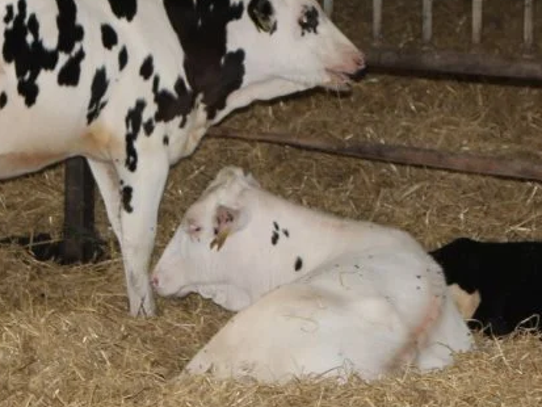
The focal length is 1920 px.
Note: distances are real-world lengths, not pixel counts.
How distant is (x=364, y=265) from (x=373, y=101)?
2.95m

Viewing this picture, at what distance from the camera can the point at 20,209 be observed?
7.60 metres

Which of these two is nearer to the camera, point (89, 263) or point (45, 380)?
point (45, 380)

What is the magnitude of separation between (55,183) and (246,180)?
1576mm

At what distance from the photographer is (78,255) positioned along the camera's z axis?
7.18m

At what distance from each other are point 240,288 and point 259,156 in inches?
66.1

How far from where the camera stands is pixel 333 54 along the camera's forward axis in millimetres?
6905

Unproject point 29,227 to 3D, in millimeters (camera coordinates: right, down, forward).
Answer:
(-926, 92, 7451)

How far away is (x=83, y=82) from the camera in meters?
6.38

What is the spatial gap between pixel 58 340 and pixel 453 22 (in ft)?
18.0

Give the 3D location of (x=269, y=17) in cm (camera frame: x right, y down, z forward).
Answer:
(0, -66, 688)

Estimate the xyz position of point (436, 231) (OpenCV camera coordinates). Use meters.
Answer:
(0.63, 0.11, 7.33)

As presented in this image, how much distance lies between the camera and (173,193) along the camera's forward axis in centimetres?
767

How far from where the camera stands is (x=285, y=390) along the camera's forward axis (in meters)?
5.15

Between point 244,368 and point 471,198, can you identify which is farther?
point 471,198

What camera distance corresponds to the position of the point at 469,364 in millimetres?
5455

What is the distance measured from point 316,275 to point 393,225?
5.52 ft

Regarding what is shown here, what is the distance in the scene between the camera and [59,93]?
249 inches

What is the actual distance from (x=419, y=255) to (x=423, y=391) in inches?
33.9

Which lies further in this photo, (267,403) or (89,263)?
(89,263)

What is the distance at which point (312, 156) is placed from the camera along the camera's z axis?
8.09m
